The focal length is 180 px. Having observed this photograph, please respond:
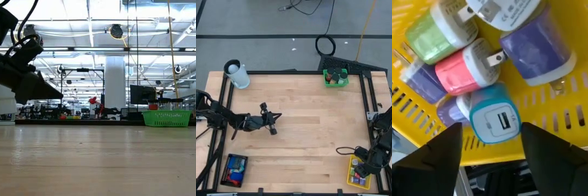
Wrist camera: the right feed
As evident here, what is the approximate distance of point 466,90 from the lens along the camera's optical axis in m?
0.12

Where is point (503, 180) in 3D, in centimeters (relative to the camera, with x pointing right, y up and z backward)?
(1.3, -8.6, -18.3)

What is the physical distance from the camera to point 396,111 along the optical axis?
0.439 feet

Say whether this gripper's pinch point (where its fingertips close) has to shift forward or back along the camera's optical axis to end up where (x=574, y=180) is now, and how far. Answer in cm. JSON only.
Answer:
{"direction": "back", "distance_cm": 4.9}

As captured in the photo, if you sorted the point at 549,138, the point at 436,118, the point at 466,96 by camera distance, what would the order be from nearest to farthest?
the point at 549,138 → the point at 466,96 → the point at 436,118

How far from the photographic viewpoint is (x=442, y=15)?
0.09 m

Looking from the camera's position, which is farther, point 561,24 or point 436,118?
point 436,118

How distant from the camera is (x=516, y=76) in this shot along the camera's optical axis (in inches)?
5.89

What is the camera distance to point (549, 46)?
0.10m

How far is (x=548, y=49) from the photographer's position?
0.10m

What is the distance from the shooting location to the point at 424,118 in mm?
150

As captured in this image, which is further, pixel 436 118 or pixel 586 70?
pixel 436 118

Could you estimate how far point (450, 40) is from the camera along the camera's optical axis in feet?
0.32

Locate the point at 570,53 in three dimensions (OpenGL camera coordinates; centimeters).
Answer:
(4.4, 2.5, -10.2)

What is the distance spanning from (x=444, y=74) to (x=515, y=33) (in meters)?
0.05

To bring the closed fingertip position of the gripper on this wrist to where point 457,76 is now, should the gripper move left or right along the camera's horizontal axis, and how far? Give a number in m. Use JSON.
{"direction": "left", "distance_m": 0.022}

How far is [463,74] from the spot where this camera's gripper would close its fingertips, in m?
0.04

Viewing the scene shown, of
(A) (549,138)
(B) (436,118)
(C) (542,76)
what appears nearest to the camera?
(A) (549,138)

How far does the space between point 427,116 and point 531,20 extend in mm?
112

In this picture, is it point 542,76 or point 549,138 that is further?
point 542,76

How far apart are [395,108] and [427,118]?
28 millimetres

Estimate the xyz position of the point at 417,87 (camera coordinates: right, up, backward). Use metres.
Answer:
(-0.055, 0.008, -0.130)

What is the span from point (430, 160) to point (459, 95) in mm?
73

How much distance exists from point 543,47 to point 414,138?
0.388 feet

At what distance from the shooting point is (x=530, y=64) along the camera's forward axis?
0.334ft

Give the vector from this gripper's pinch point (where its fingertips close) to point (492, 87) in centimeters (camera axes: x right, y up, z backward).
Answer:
(0.1, 2.5, -0.2)
